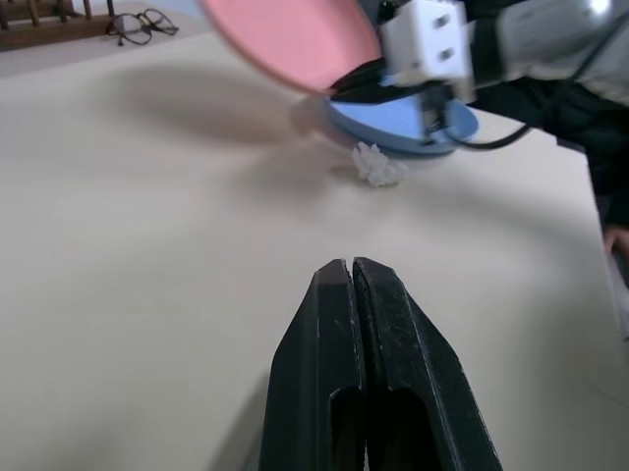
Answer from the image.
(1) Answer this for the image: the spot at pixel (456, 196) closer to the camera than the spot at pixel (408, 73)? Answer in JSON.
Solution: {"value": false}
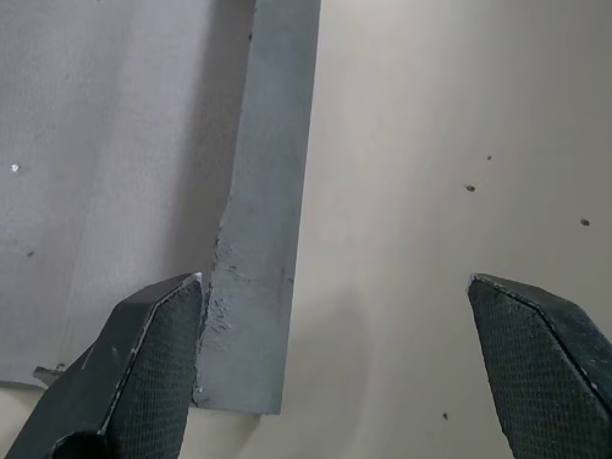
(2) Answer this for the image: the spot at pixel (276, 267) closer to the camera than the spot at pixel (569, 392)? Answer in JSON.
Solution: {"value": false}
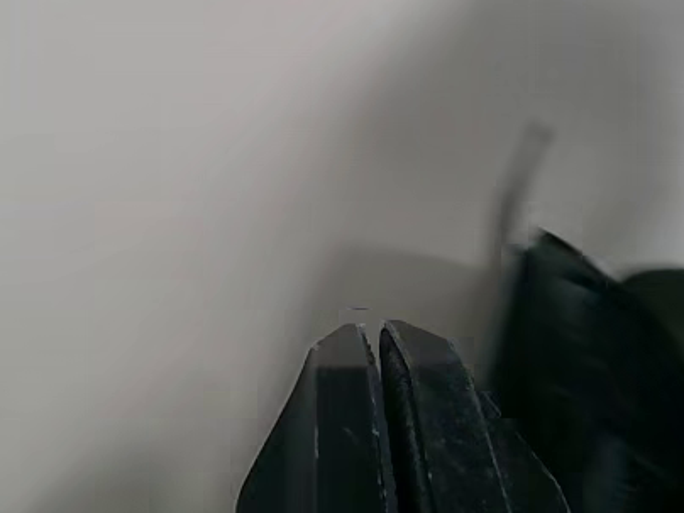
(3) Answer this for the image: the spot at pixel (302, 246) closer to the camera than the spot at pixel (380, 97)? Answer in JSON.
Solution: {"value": true}
